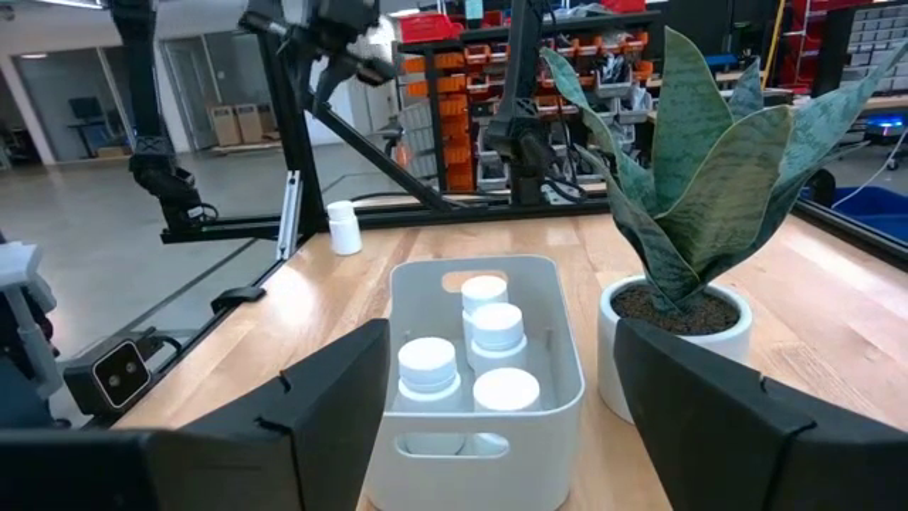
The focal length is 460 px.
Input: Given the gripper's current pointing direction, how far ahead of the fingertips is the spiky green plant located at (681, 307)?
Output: 174 mm
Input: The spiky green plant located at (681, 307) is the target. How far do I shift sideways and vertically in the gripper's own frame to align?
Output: right 137 mm; down 80 mm
